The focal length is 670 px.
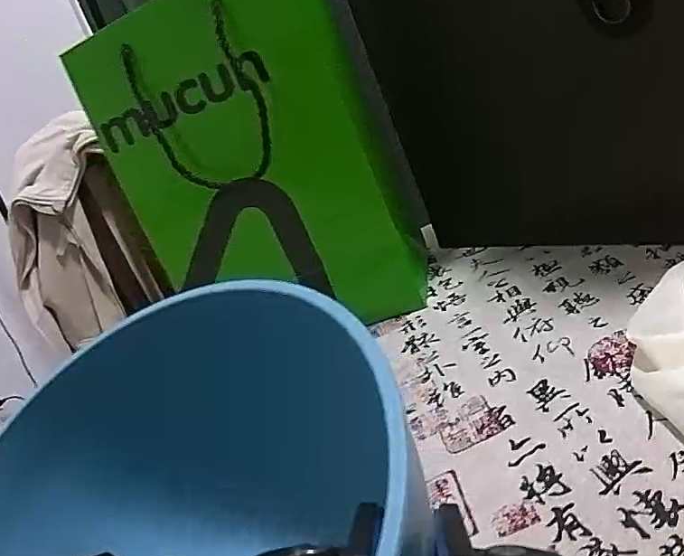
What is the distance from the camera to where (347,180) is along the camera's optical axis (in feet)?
1.49

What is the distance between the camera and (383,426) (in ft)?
0.48

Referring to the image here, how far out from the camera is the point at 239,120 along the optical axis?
444 mm

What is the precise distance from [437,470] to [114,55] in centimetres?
34.7

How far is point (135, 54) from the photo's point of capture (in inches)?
17.09

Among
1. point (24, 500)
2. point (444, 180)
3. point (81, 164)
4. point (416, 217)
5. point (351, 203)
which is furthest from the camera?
point (81, 164)

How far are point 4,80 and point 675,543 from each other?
6.160 feet

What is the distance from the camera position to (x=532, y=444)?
1.034ft

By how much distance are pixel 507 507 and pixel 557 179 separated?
26.0 cm

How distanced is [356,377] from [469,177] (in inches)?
15.18

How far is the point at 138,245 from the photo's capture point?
1.25 m

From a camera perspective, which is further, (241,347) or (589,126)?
(589,126)

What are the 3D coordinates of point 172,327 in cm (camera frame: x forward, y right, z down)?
(18.3, -4.7, 1.3)

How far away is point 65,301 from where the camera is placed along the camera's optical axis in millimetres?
1195

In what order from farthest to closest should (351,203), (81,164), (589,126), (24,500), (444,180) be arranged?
(81,164), (444,180), (351,203), (589,126), (24,500)

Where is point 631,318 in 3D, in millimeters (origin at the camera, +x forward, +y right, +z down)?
(373, 171, 22)

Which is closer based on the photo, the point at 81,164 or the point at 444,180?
the point at 444,180

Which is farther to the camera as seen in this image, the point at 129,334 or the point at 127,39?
the point at 127,39

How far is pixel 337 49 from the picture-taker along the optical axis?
448 millimetres

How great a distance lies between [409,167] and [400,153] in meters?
0.03

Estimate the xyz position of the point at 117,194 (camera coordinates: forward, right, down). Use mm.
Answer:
(1222, -426, -164)

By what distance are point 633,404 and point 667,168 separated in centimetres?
17.7

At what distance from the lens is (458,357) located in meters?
0.41
